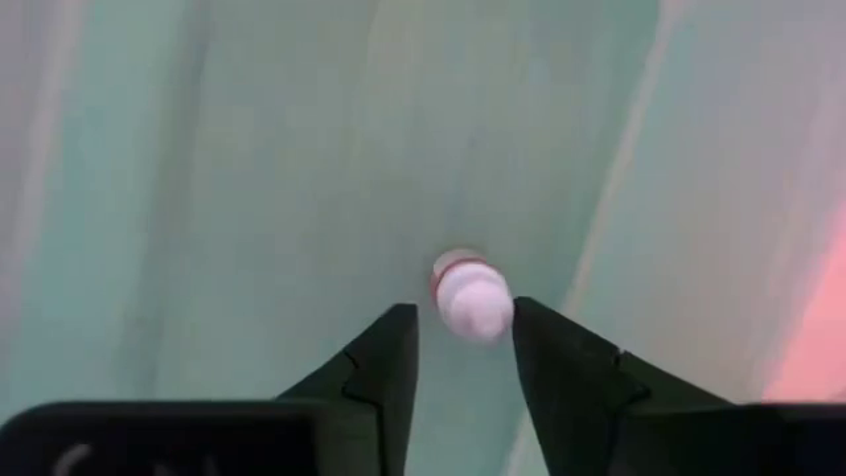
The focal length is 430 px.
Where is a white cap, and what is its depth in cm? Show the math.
Position in the image: (471, 292)
Opposite edges: (439, 308), (505, 283)
Size in the image = sqrt((505 - 439)^2 + (308 - 283)^2) = 71 px
Physical size: about 1.7 cm
Depth = focal length * physical size / size in the image = 430 * 1.7 / 71 = 10.3 cm
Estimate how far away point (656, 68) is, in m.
0.131
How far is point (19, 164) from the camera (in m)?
0.124
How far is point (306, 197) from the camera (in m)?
0.131
